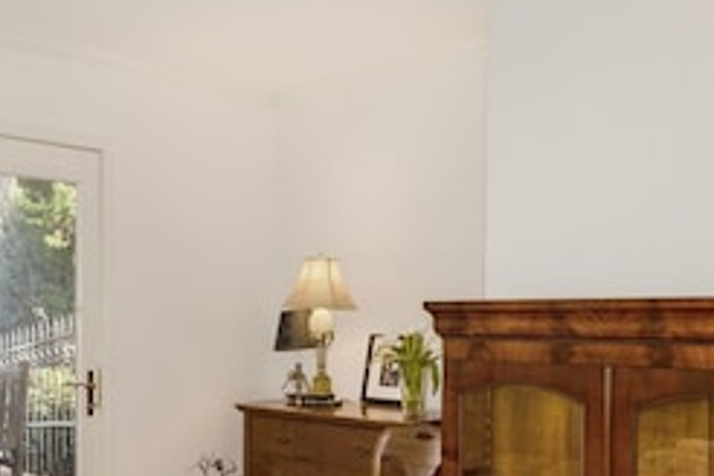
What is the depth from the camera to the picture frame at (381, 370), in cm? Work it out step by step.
Edges: (385, 334), (380, 404)
Real size across the view ≈ 35.8 cm
Size in the image = √((385 - 380)² + (404 - 334)²) = 70 px
Focal length ≈ 860 px
Distance = focal length × real size / size in the image = 860 × 35.8 / 70 = 439.8 cm
